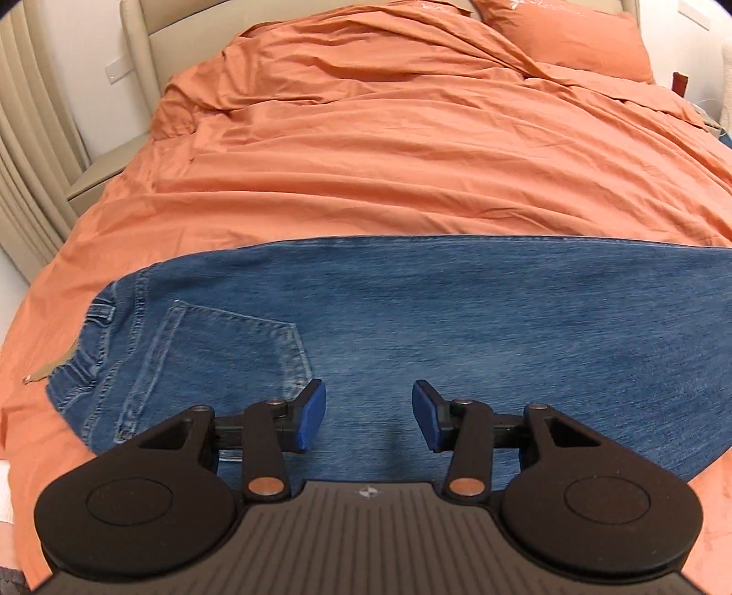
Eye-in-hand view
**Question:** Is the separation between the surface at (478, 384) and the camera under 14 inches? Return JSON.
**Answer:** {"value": true}

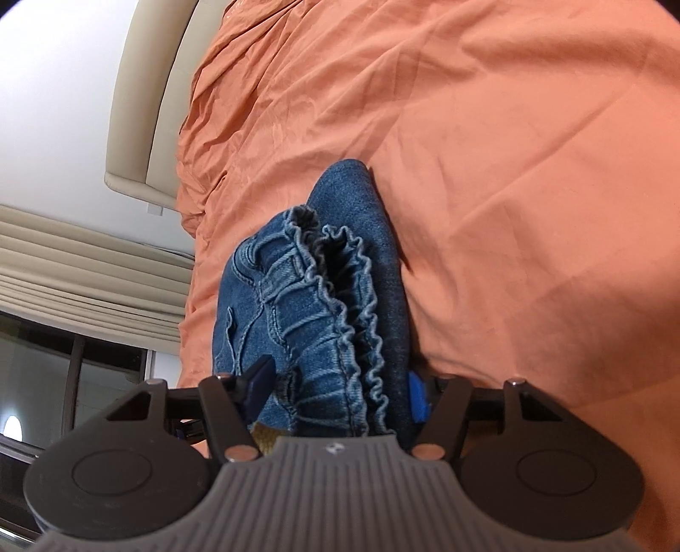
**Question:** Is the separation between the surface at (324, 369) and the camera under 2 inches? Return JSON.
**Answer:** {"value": false}

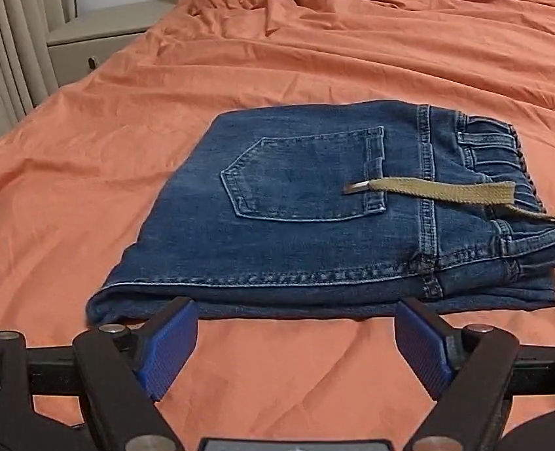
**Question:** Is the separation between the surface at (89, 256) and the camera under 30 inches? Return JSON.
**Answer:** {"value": true}

